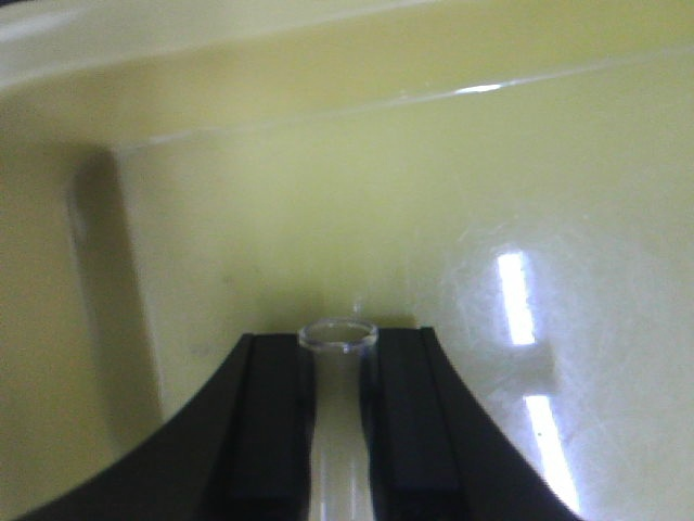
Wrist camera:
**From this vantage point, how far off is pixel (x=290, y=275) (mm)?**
around 135 mm

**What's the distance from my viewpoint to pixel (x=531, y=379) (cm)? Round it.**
around 14 cm

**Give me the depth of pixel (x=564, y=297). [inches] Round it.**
around 5 in

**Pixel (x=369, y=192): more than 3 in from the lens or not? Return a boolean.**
true

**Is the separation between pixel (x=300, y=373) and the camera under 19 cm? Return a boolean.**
true

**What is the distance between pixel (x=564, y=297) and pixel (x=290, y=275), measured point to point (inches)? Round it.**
around 3 in

